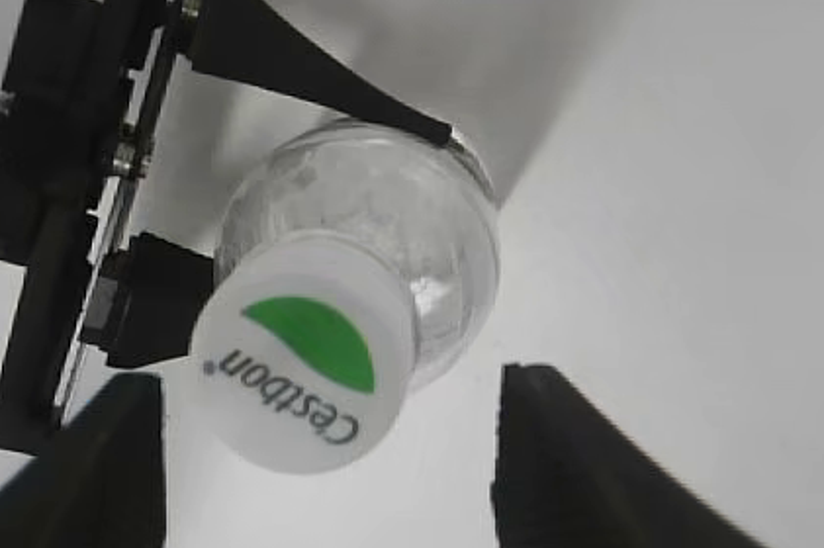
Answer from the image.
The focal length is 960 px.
Quick check: is the cap at x=304, y=347 too wide for fingers that open to 6 cm? Answer: no
which way does the cap at x=304, y=347 move in the image to get to the bottle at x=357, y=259, up or down? Answer: up
